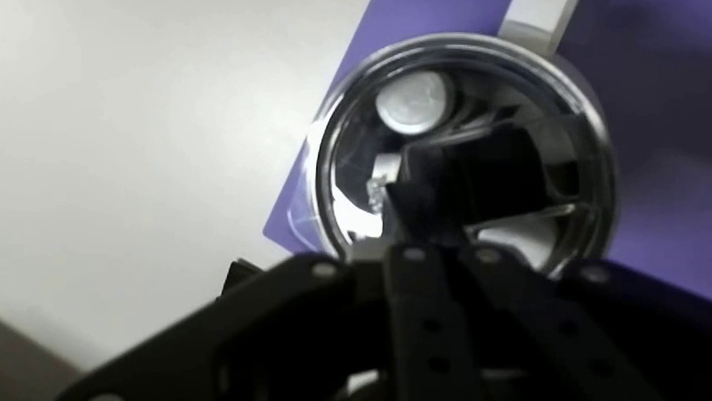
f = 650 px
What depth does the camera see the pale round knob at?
18.5 cm

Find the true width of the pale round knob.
2.2 cm

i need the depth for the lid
17.6 cm

